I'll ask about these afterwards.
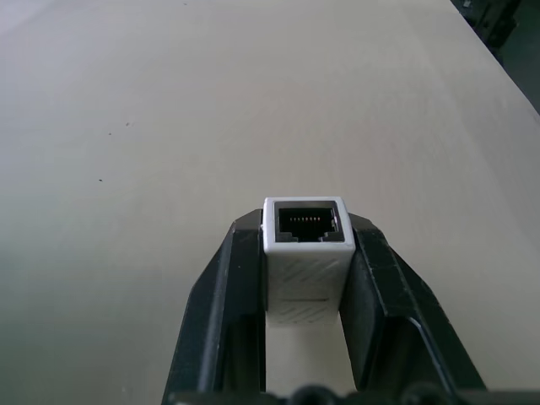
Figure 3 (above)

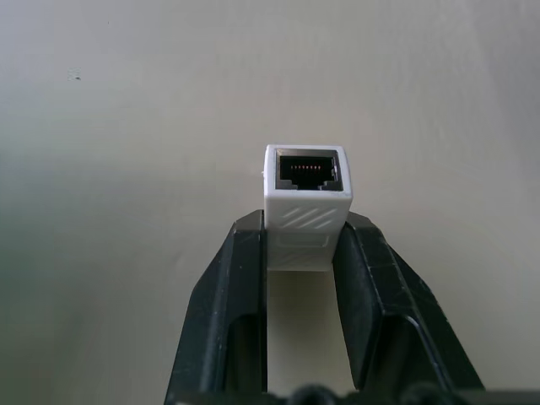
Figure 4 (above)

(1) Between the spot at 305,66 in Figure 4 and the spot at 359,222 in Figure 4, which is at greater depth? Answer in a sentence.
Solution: The spot at 305,66 in Figure 4 is more distant.
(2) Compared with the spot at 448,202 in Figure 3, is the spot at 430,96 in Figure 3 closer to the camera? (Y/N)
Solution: N.
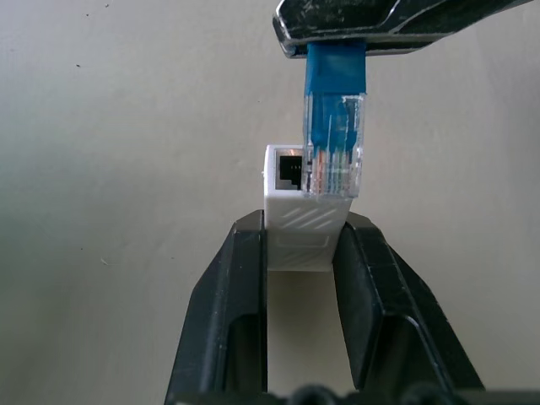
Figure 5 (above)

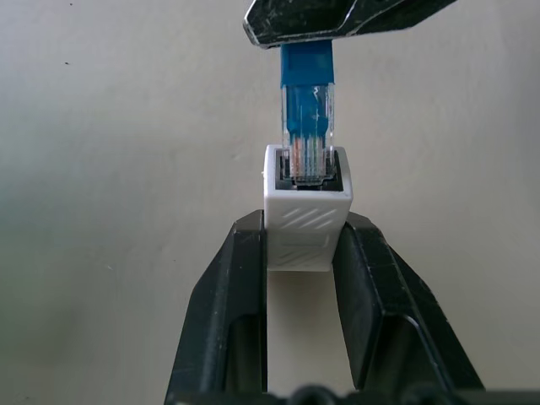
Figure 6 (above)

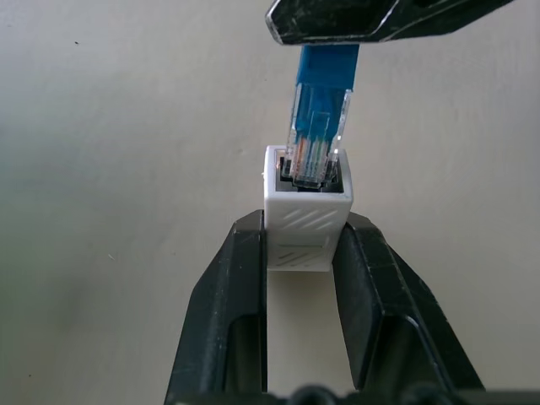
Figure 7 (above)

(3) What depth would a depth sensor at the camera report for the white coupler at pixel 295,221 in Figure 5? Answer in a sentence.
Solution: The camera is 8.0cm from the white coupler at pixel 295,221 in Figure 5.
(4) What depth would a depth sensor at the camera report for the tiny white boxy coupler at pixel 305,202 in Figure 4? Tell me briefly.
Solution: Somewhere near 7.8cm.
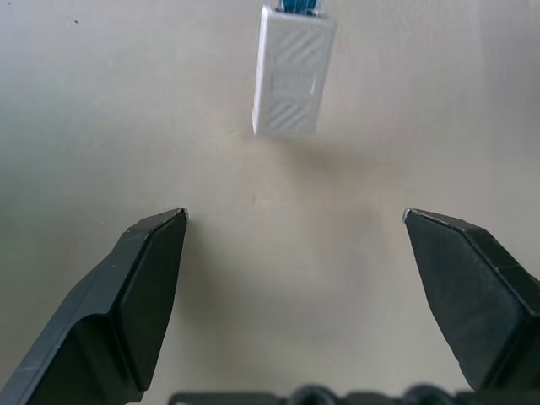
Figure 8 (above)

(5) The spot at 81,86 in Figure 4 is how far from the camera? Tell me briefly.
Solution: 12.5cm.
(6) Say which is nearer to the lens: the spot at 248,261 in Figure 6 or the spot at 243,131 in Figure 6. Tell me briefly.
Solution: the spot at 248,261 in Figure 6
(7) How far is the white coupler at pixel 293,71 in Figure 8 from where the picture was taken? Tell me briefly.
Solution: Roughly 8.6cm.
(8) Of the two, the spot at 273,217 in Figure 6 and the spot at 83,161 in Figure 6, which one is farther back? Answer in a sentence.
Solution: The spot at 83,161 in Figure 6 is farther.
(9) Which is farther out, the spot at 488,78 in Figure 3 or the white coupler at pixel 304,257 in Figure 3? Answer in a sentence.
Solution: The spot at 488,78 in Figure 3 lies farther out.
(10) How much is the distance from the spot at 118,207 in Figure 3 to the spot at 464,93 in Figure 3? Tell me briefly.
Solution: Roughly 19.3cm in a straight line.
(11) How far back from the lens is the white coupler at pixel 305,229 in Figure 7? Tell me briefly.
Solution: Close to 8.5cm.
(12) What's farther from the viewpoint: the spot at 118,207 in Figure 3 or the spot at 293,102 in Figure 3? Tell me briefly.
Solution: The spot at 293,102 in Figure 3.
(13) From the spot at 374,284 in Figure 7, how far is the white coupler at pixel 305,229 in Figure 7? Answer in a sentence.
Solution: It comes to 2.5cm.
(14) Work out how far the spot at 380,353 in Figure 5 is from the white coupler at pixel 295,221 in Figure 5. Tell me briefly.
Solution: Just about 3.3cm.
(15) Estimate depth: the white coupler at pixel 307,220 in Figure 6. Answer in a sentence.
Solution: It's about 8.1cm away.
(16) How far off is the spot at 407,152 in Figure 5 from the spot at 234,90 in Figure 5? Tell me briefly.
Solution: roughly 6.7cm
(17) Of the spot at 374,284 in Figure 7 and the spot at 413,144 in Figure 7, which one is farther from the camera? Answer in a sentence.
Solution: I'd go with the spot at 413,144 in Figure 7.
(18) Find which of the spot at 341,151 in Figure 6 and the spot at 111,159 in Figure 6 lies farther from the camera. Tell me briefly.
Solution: Looks like the spot at 111,159 in Figure 6.
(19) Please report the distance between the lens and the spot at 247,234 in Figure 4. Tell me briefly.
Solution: About 7.9cm.
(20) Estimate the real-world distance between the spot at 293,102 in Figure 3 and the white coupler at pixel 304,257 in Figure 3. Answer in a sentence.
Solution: It's about 11.8cm.
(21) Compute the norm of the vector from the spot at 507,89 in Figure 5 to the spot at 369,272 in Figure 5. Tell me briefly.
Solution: Approximately 12.6cm.
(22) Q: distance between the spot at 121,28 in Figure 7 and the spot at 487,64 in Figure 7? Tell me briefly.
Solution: Looks like 13.5cm.
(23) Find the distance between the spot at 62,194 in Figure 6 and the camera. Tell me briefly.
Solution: 10.5cm from the camera.
